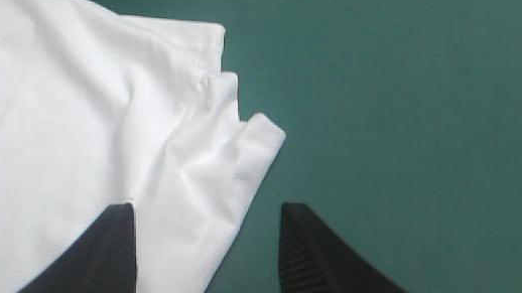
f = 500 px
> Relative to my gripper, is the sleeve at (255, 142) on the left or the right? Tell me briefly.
Looks like right.
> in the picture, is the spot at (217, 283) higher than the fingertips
No.
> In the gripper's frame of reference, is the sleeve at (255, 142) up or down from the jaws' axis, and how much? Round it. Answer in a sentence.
Move 7 centimetres down.
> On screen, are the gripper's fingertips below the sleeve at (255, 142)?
Yes.
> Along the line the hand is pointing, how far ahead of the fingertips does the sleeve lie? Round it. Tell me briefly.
20 centimetres ahead.
